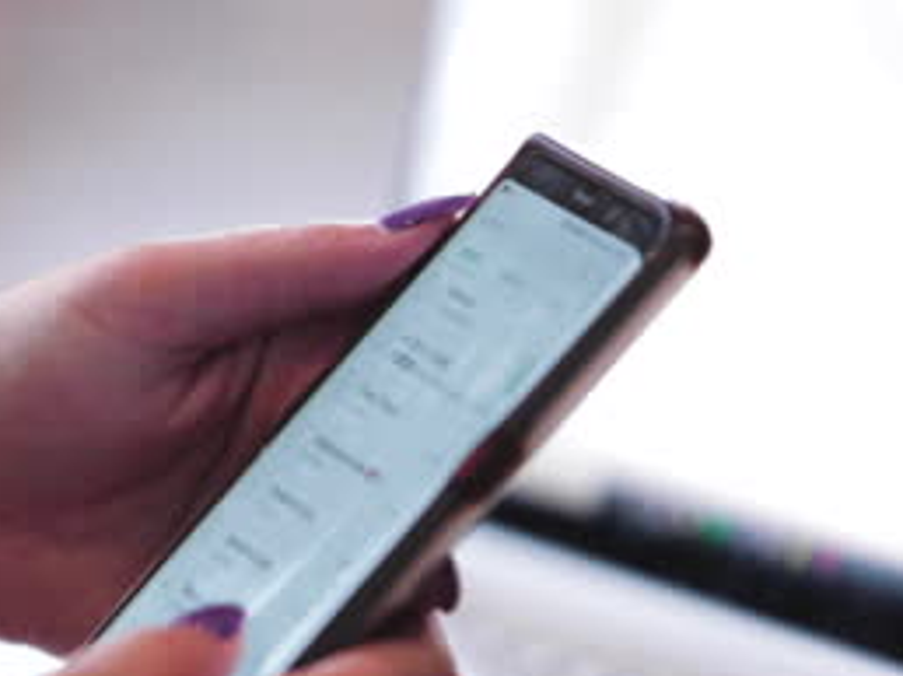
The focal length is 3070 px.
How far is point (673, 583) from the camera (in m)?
0.761
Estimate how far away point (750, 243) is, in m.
0.716
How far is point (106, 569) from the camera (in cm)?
62.0
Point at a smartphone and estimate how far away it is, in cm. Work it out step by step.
Location: (428, 411)
Opposite edges: (99, 642), (638, 194)
Size in the image = √((638 − 99)² + (642 − 194)²) = 701 px
Physical size ≈ 12.1 cm
Distance from the camera = focal length × physical size / size in the image = 3070 × 12.1 / 701 = 53.0 cm
